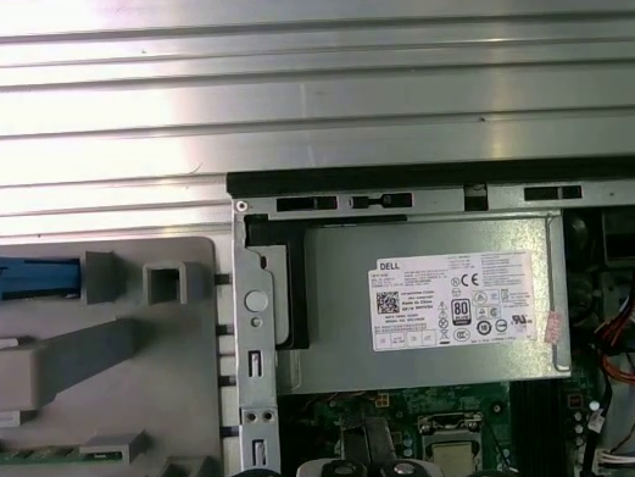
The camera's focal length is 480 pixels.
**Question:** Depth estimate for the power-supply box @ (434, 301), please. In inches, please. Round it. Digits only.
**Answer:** 9

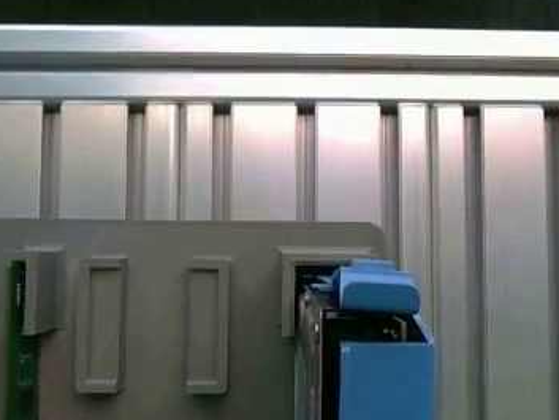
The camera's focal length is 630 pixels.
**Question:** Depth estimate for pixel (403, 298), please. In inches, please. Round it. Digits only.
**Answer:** 5

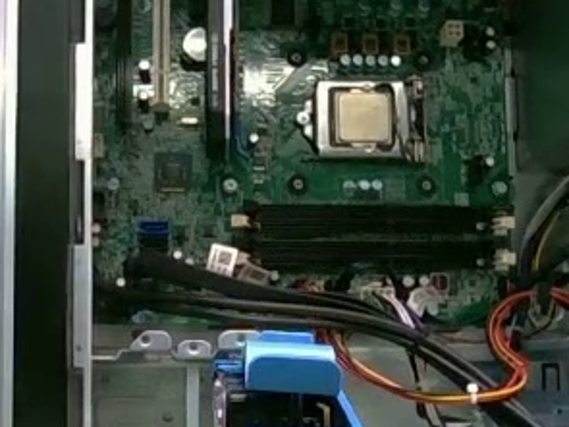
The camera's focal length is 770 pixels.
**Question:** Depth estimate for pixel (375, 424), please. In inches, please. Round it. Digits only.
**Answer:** 17

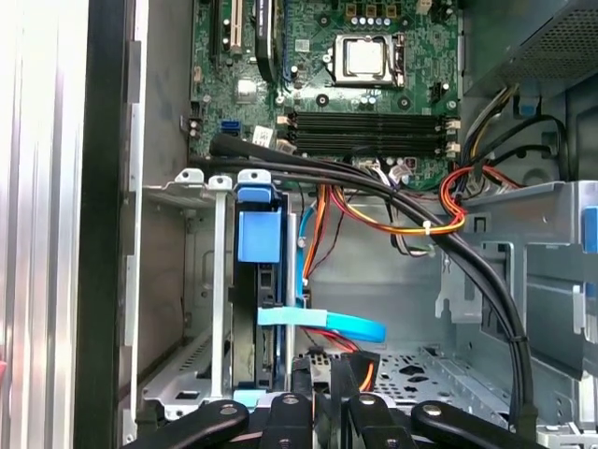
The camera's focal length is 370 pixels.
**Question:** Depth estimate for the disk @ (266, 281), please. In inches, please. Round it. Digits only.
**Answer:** 8

